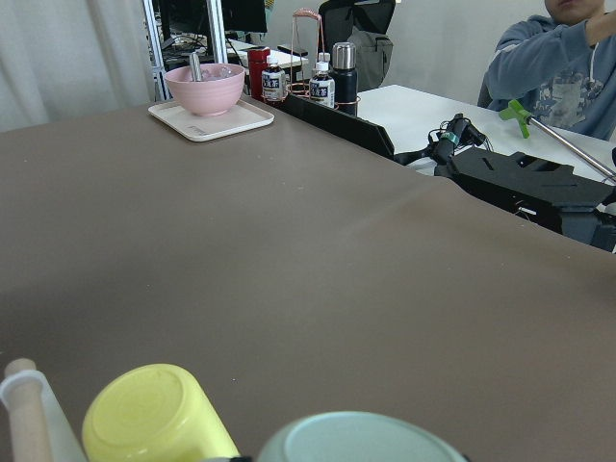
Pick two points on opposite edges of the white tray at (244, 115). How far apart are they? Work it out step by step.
Actual size ≈ 26.5 cm
Edges: (163, 121), (273, 120)
Size in the image = √((273 − 163)² + (121 − 120)²) = 110 px
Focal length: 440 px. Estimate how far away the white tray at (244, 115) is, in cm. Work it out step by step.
Depth = focal length × actual size ÷ size in the image = 440 × 26.5 ÷ 110 = 106.0 cm
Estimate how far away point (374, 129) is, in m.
0.88
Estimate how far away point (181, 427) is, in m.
0.21
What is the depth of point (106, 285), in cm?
55.5
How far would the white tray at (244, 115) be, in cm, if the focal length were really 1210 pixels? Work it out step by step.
Depth = focal length × actual size ÷ size in the image = 1210 × 26.5 ÷ 110 = 291.5 cm
